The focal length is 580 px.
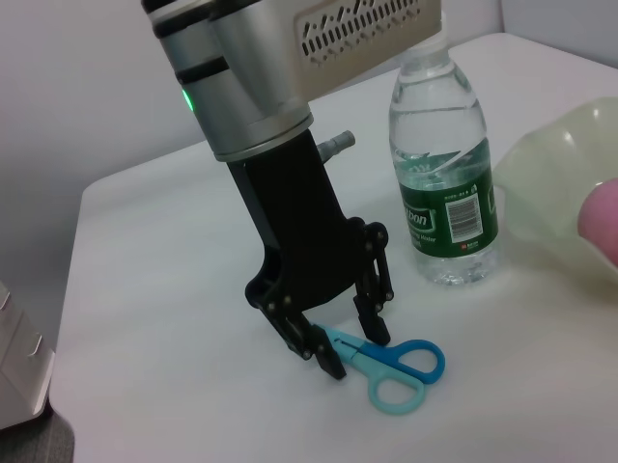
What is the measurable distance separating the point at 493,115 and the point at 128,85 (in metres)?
0.426

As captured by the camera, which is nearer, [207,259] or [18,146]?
[207,259]

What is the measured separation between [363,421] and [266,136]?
6.71 inches

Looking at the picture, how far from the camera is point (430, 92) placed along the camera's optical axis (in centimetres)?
34.0

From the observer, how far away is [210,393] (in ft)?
1.246

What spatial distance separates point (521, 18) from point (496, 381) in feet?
1.890

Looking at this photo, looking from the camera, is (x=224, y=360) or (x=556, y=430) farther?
(x=224, y=360)

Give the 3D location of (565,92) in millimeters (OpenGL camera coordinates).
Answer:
(254, 144, -600)

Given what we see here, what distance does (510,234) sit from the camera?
43.3 centimetres

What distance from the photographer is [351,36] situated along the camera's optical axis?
0.260 m

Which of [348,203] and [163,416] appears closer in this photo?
[163,416]

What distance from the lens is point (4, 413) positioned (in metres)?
1.590

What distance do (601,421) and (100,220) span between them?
52.7 centimetres

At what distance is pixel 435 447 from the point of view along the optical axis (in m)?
0.305

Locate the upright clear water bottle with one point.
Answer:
(443, 184)

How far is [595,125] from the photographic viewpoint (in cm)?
43.8

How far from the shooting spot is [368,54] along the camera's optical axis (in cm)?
26.9

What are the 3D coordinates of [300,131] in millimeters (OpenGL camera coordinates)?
(-7, 47, -273)
